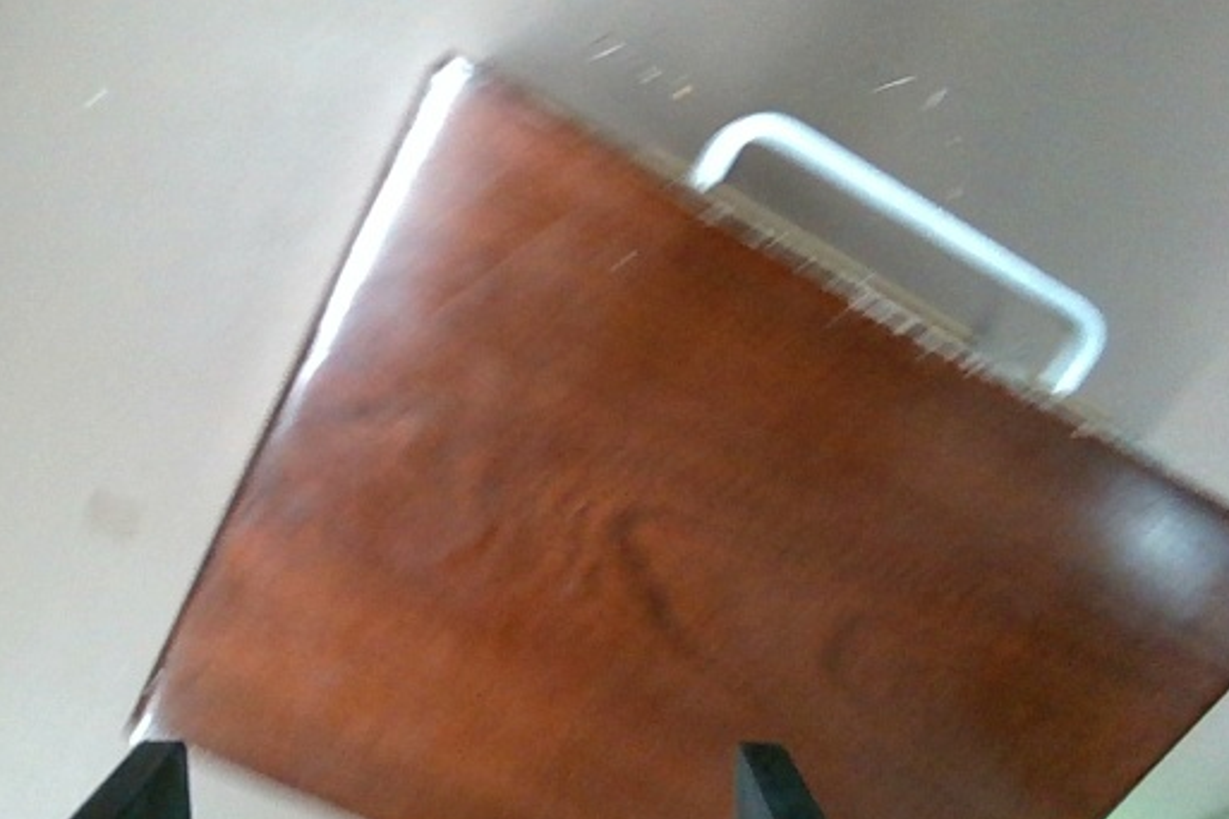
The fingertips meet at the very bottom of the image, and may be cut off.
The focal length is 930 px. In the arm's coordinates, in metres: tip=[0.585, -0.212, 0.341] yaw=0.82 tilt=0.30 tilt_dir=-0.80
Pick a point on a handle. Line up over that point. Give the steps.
Handle: at (786, 137)
Going straight down, the gripper lands at: (491, 455)
Offset right in the picture ≈ 0.142 m
Offset up in the picture ≈ 0.078 m
Picture right, in the arm's axes = (cos(yaw), sin(yaw)) = (cos(0.82), sin(0.82)) = (0.682, 0.731)
Picture up, in the arm's axes = (-sin(yaw), cos(yaw)) = (-0.731, 0.682)
Move = offset right × picture right + offset up × picture up = 0.142 × (0.682, 0.731) + 0.078 × (-0.731, 0.682) = (0.040, 0.157) m
New position = tip + move = (0.585, -0.212) + (0.040, 0.157) = (0.625, -0.055) m
Distance to move = √(0.040² + 0.157²) = 0.162 m
Lined up before moving (within 0.02 m)? 0.162 ≥ 0.02, so no
